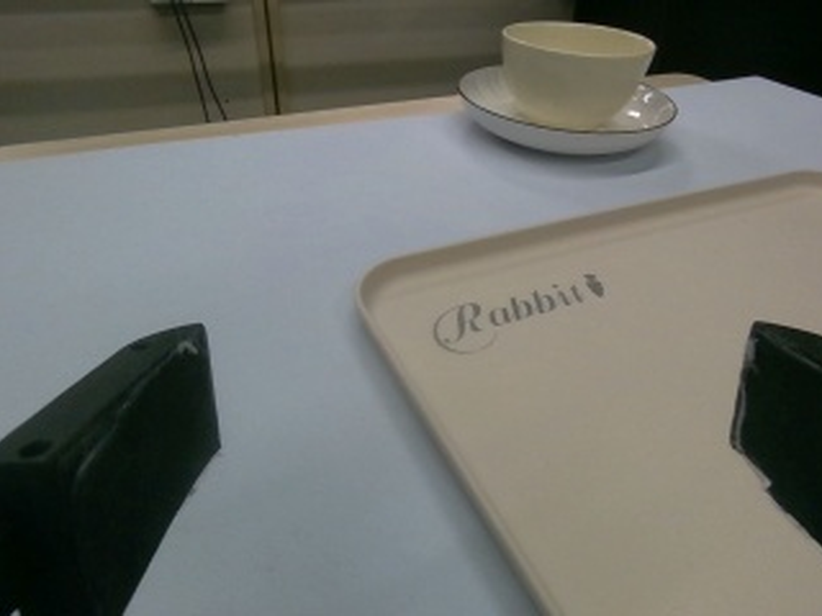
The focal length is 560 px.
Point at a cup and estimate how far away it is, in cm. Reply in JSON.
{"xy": [576, 65], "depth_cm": 40.2}
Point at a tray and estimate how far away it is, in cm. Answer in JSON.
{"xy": [561, 329], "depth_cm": 26.6}
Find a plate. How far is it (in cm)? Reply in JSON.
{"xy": [481, 85], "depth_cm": 50.7}
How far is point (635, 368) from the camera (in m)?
0.248
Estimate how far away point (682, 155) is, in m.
0.452
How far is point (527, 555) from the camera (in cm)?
17.8
